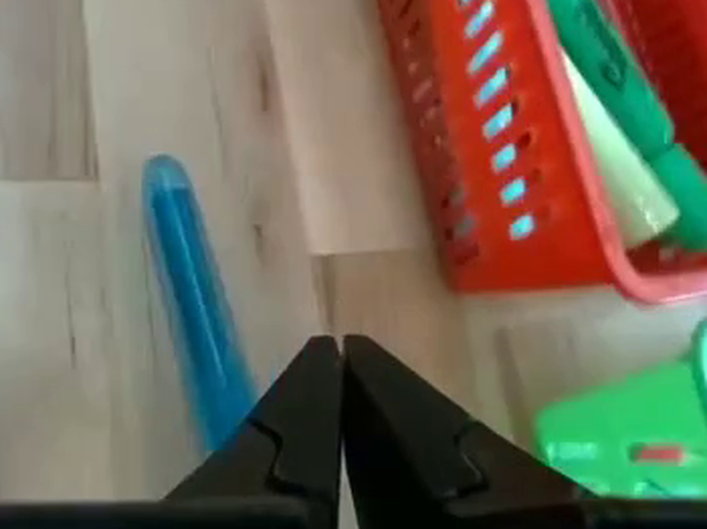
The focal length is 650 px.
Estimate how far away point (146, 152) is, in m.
0.141
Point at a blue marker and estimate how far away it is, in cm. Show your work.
Position in the image: (211, 352)
Edge pixels: (168, 308), (222, 291)
Size in the image = sqrt((222 - 168)**2 + (308 - 291)**2) = 57 px
Physical size ~ 1.1 cm
Depth = focal length * physical size / size in the image = 650 * 1.1 / 57 = 12.5 cm
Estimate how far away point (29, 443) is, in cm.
11.6
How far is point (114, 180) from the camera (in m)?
0.137
